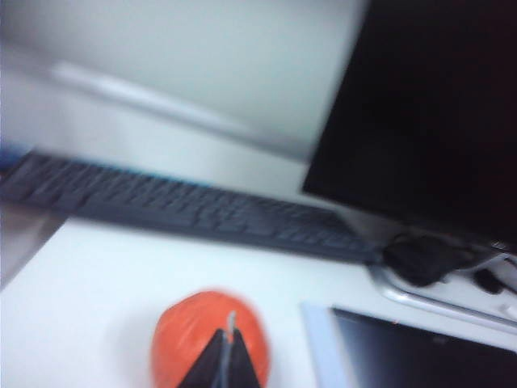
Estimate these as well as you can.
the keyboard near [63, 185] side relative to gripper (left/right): left
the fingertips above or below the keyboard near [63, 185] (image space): below
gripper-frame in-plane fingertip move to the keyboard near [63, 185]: 0.21 m left; 0.10 m down
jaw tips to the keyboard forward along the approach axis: 0.28 m
